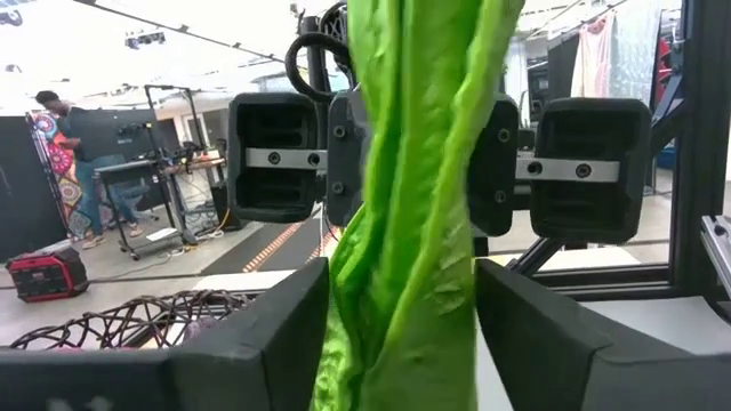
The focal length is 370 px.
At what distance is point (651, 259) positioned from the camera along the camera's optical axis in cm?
49.4

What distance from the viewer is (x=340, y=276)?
0.102 metres

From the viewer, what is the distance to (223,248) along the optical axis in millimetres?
3482

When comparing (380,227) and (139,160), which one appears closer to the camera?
(380,227)

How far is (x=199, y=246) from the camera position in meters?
3.627

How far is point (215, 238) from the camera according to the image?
3790mm

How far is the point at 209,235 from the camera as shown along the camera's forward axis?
381.9cm

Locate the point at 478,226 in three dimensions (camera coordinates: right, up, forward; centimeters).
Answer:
(4.5, -0.7, 15.3)

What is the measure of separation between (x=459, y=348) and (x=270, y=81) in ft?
15.994

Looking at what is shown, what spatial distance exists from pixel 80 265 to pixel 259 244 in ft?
4.652

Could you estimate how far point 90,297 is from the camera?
281.7 centimetres

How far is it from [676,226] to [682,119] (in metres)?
0.123

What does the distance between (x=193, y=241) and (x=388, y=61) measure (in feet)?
13.092

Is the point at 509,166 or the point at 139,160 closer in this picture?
the point at 509,166

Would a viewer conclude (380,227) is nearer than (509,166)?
Yes

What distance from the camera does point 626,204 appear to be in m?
0.153

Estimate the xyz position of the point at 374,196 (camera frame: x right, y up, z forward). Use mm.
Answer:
(1, 3, 94)

